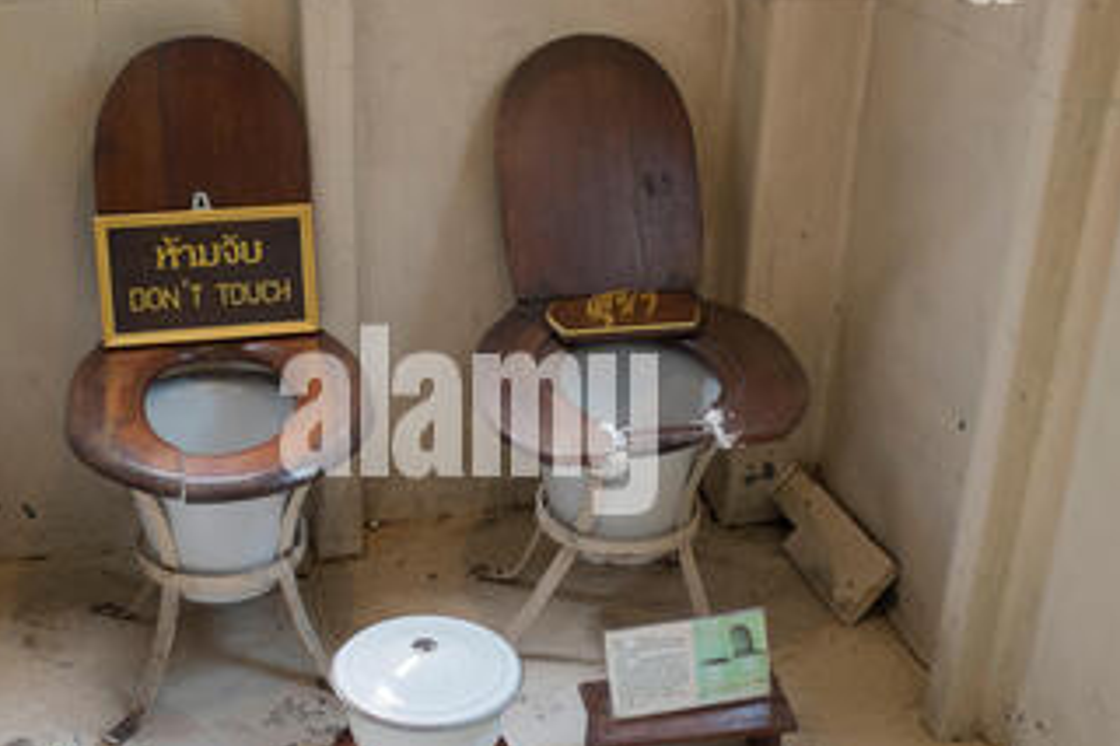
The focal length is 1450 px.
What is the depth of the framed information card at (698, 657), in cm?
228.9
